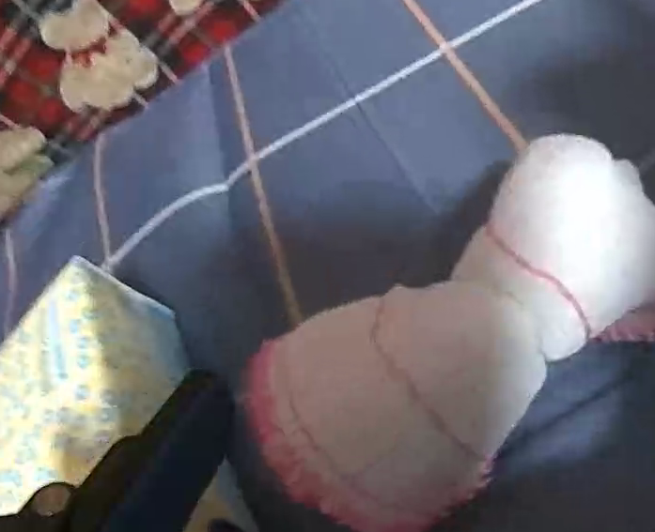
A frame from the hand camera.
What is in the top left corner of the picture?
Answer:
Red plaid fabric with teddy bears
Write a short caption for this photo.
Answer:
A white item with pink trim lies on a blue cloth with crossing lines, near a yellow patterned packet.
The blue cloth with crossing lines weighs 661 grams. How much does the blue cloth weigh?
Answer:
661 grams
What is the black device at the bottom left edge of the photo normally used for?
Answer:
It is normally used for gripping and picking up objects.
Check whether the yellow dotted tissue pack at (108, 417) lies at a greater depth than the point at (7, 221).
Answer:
No.
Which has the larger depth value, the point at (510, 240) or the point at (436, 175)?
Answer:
The point at (436, 175) is the farther one.
